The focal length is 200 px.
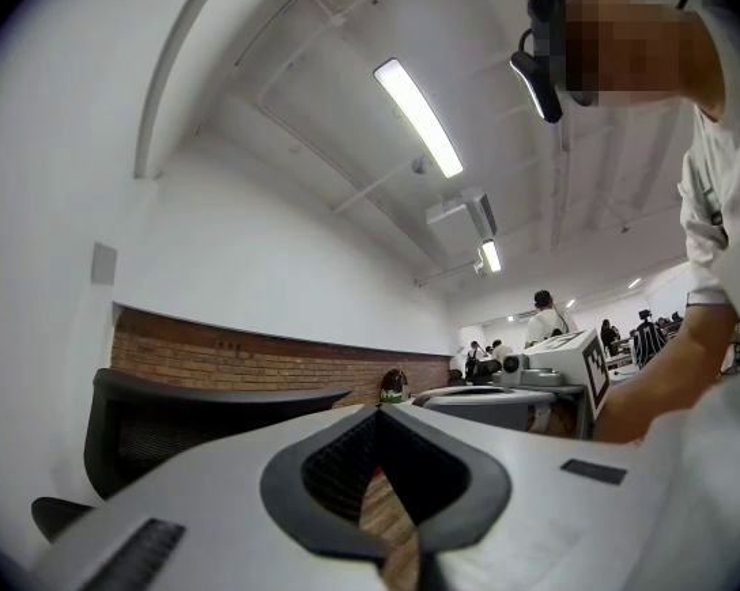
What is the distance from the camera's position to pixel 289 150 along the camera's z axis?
191.2cm

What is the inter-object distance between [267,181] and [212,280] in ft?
4.220

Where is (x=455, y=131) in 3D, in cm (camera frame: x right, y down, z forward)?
(97.6, -194.3, 192.4)

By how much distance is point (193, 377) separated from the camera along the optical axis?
44.92 inches

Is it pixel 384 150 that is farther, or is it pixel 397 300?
pixel 397 300

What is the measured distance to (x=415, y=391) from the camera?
10.706 feet

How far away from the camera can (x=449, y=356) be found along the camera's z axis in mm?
4676

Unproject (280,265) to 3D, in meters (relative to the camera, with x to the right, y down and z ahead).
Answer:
(-0.861, -0.291, 1.893)

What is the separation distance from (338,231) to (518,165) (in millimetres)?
2699

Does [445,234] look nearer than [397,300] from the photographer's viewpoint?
Yes

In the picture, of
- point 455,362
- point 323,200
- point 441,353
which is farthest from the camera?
point 455,362

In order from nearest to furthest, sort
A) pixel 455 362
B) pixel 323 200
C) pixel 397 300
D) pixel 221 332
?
1. pixel 221 332
2. pixel 323 200
3. pixel 397 300
4. pixel 455 362

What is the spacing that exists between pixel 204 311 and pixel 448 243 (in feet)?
9.829

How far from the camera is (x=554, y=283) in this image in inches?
147.75

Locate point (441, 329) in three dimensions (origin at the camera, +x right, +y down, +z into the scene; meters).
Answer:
(1.666, 0.795, 4.580)

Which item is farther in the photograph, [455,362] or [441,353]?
[455,362]

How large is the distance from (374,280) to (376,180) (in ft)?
4.685

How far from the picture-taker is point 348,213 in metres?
2.892

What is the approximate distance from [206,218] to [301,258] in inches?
38.86

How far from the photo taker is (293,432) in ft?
0.236

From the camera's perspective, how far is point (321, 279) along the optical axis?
2.272 meters

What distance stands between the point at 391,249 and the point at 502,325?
3519 millimetres

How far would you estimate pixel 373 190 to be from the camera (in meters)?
2.653
